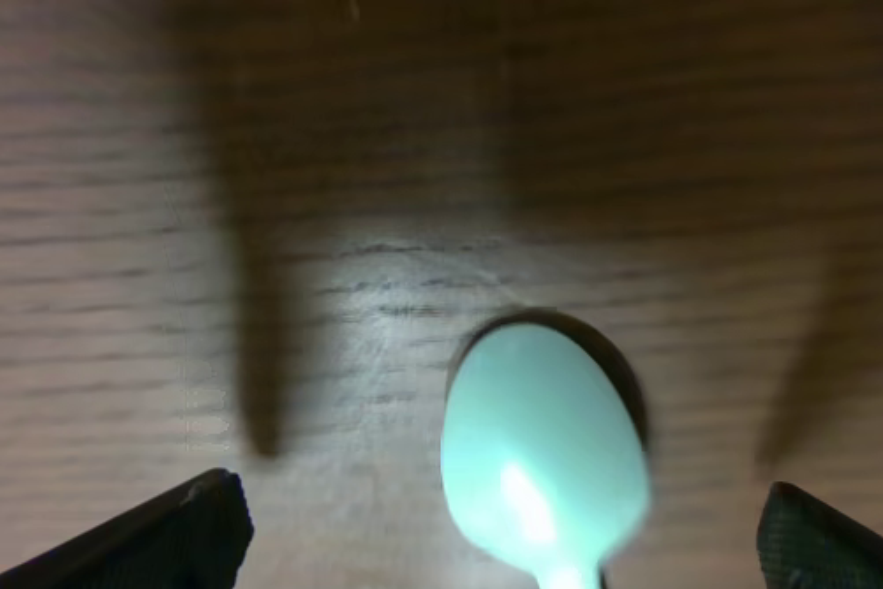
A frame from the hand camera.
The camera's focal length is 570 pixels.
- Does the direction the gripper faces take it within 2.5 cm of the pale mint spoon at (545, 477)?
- Yes
